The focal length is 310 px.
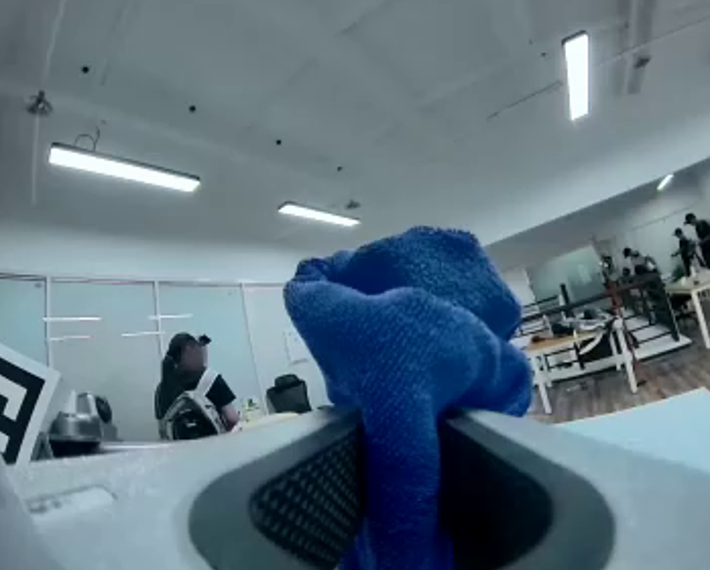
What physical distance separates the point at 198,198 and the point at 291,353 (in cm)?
236.1

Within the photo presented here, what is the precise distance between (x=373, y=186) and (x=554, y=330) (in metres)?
3.275

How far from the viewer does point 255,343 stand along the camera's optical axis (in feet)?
12.669

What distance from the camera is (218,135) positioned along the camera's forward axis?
303.7 cm

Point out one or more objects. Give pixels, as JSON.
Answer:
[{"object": "cloth", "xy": [405, 340]}]

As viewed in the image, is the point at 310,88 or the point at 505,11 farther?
the point at 310,88

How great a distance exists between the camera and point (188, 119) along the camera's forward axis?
2.730 metres

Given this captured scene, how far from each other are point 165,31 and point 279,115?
54.05 inches

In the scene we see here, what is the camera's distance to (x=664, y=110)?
92.78 inches

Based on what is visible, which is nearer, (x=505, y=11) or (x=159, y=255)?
(x=505, y=11)

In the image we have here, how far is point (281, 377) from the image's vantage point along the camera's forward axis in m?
3.801

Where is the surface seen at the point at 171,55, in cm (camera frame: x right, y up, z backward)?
(-163.8, 186.1, -205.5)

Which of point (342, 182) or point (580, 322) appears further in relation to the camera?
point (342, 182)

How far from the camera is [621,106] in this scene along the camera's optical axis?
2725 mm

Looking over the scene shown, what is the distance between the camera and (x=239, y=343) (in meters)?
3.703

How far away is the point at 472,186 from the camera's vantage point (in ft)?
13.677

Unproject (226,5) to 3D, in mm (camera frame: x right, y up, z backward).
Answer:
(-1072, 2059, -1743)

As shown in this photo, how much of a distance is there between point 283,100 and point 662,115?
4743 mm
